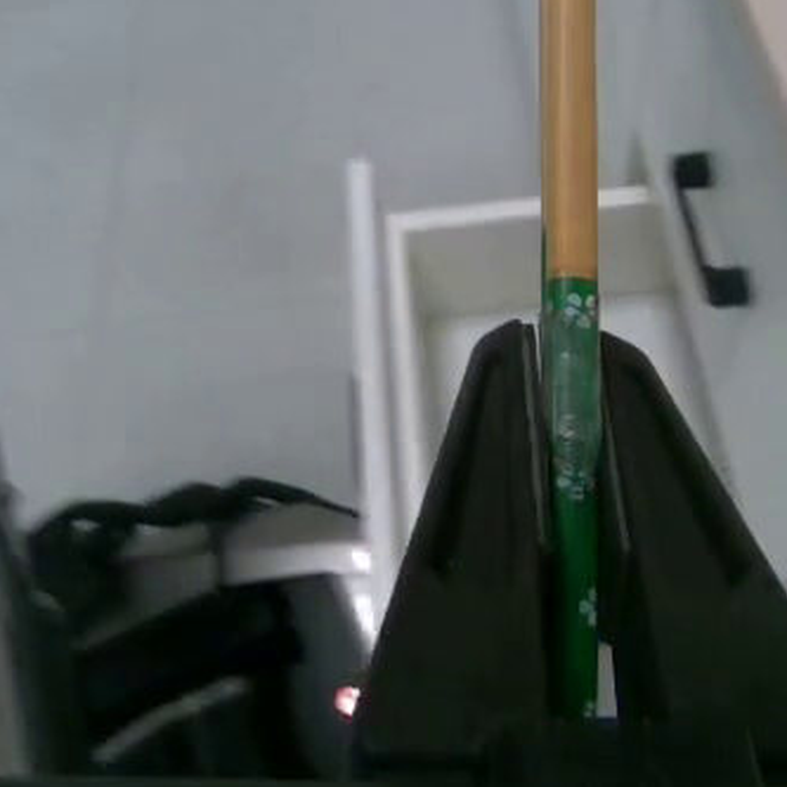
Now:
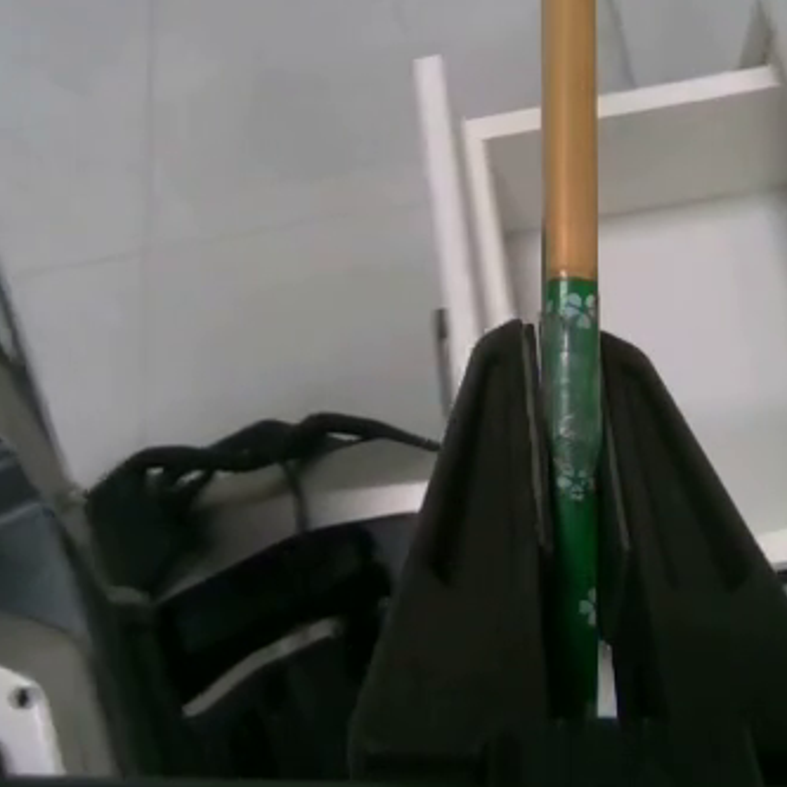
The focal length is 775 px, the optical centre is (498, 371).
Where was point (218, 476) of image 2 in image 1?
[142, 531]
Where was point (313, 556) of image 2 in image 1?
[228, 612]
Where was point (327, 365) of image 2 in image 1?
[260, 438]
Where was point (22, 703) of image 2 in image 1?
out of view
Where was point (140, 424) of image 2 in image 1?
[70, 487]
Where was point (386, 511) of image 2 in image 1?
[304, 569]
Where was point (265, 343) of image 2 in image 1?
[202, 415]
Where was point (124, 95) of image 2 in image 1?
[90, 180]
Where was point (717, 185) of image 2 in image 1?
[609, 283]
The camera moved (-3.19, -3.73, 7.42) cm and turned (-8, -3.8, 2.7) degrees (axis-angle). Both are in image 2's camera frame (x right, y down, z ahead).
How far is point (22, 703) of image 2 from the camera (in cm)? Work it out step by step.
In image 1: out of view, so can't triangulate
Estimated depth ≈ 29.2 cm
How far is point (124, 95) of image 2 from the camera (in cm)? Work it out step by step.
In image 1: (90, 180)
Lens distortion: small
Corrected for the turn = (90, 180) rotated by (8, 3.8, -2.7) degrees = (127, 88)
Shift in y = 88 - 95 = -7 px, too small to triangulate
Estimated depth ≈ 127.2 cm
